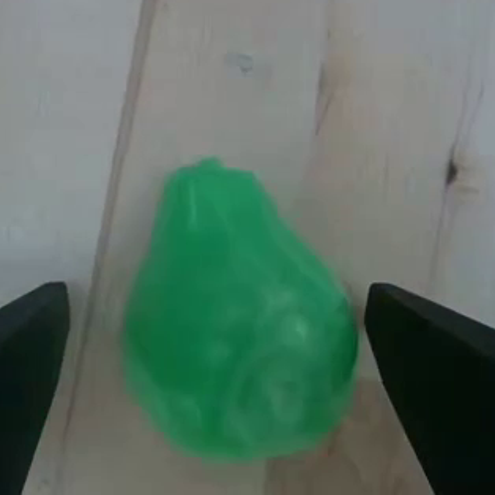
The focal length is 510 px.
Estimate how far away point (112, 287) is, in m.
0.110
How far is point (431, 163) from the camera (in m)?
0.116
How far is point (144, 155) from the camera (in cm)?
11.4
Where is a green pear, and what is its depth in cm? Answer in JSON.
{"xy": [241, 319], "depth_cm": 9.3}
